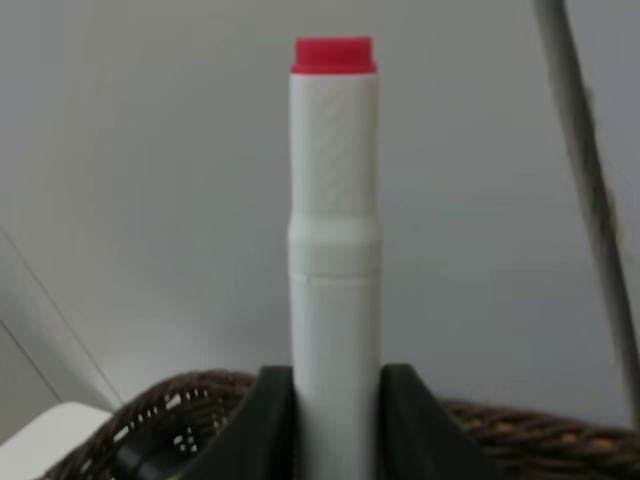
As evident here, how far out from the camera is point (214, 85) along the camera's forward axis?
0.350 meters

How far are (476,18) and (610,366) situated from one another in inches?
8.30

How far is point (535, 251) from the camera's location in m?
0.325

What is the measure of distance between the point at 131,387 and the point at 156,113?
1.047 ft

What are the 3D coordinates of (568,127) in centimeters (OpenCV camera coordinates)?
(11.6, -5.4, 28.1)

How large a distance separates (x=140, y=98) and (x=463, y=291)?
23.2cm

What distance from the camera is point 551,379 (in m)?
0.371

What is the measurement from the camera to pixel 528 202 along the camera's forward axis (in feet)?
1.020

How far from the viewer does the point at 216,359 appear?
0.508m

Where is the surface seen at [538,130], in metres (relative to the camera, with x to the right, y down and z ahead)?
(0.105, -0.054, 0.288)

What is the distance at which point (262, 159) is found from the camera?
1.202ft

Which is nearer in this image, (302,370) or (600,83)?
(302,370)

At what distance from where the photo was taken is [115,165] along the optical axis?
1.388 feet

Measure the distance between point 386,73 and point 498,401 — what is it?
0.229 metres

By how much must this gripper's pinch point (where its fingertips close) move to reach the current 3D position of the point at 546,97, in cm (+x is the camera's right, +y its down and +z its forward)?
(10.0, -9.8, 15.8)

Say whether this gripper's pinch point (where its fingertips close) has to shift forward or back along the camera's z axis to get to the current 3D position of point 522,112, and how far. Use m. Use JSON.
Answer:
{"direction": "forward", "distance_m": 0.166}

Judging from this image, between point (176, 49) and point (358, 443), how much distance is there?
11.57 inches

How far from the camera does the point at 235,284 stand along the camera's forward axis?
17.47 inches

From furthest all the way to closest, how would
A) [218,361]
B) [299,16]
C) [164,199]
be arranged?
[218,361] > [164,199] > [299,16]

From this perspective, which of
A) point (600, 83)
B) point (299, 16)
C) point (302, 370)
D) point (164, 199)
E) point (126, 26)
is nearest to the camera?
point (302, 370)

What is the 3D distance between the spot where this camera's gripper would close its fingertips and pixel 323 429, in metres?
0.013

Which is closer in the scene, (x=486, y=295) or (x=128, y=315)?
(x=486, y=295)

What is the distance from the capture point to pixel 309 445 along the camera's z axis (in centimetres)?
11.0

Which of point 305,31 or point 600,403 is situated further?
point 600,403

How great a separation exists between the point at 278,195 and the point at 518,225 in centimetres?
14.4

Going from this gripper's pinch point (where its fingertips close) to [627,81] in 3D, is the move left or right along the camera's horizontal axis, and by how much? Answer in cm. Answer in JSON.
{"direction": "right", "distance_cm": 12.7}

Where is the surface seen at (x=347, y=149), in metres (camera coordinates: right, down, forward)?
(0.005, -0.015, 0.096)
